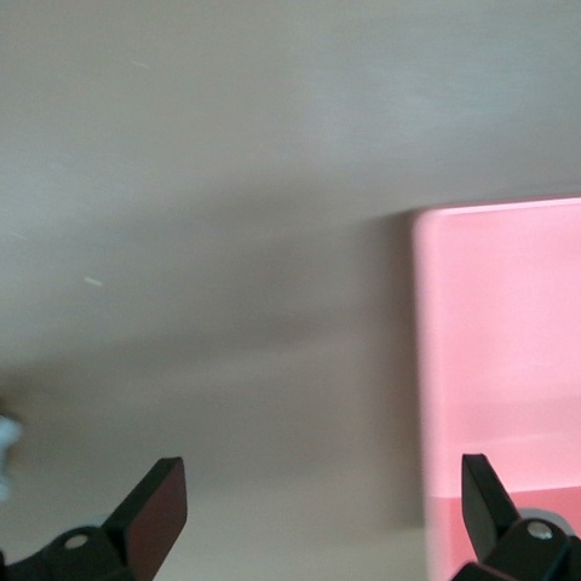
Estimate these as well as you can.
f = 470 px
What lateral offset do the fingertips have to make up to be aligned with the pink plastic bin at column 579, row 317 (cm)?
Roughly 21.9 centimeters to the right.
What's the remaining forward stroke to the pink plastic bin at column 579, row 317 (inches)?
Close to 10.4 inches.
